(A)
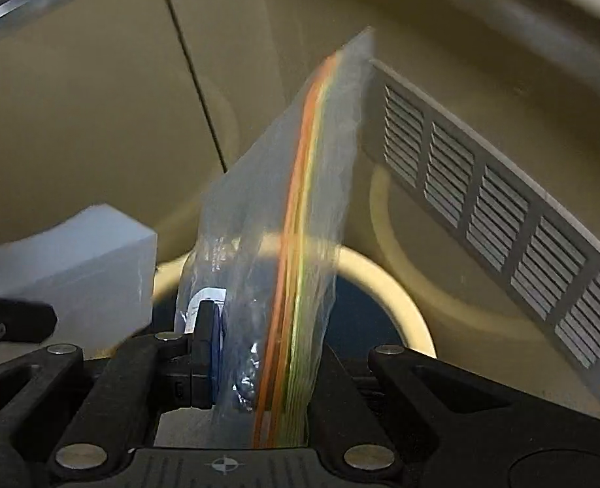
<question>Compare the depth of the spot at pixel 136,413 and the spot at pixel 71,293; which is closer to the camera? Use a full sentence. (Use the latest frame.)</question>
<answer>Of the spot at pixel 136,413 and the spot at pixel 71,293, the one in front from the camera's view is the spot at pixel 136,413.</answer>
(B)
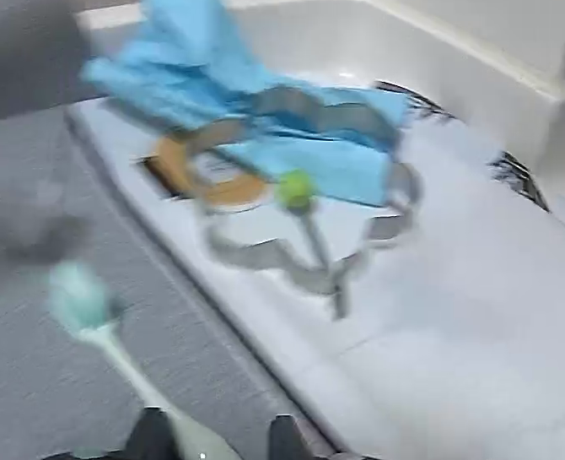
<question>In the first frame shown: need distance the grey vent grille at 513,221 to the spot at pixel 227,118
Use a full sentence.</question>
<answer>The estimated distance from the spot at pixel 227,118 to the grey vent grille at 513,221 is 10.1 inches.</answer>
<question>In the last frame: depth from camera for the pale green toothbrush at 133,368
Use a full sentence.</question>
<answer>The depth at the pale green toothbrush at 133,368 is 7.3 inches.</answer>
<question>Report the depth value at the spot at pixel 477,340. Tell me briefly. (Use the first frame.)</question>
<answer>The spot at pixel 477,340 sits 13.3 inches from the camera.</answer>
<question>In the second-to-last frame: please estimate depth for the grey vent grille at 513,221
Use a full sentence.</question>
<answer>Along the camera's viewing axis, the grey vent grille at 513,221 is 9.2 inches out.</answer>
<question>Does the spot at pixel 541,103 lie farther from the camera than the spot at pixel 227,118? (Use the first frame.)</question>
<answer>No</answer>
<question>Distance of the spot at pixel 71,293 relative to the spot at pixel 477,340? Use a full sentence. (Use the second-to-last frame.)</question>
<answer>Measured in 3D, the distance from the spot at pixel 477,340 to the spot at pixel 71,293 is 10.7 inches.</answer>
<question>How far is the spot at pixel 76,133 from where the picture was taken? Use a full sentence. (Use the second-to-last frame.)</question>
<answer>From where the picture was taken, the spot at pixel 76,133 is about 12.8 inches away.</answer>
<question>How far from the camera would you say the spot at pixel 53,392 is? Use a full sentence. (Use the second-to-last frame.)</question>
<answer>The spot at pixel 53,392 has a depth from the camera of 2.8 inches.</answer>
